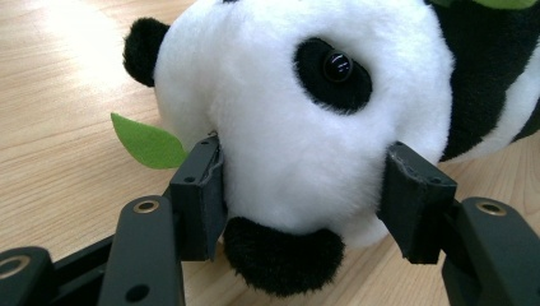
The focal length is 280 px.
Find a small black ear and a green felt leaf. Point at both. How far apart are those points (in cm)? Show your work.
Small black ear: pixel (149, 29), depth ~ 12.7 cm
Green felt leaf: pixel (152, 145), depth ~ 13.6 cm
Offset across the image ~ 5.3 cm
Depth offset = 13.6 - 12.7 = 0.9 cm
Distance = sqrt(offset across the image**2 + depth offset**2) = sqrt(5.3**2 + 0.9**2) = 5.4 cm
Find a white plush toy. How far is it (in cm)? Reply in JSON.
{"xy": [317, 79], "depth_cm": 9.0}
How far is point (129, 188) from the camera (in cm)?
14.0
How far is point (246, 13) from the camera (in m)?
0.091
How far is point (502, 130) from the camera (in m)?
0.111
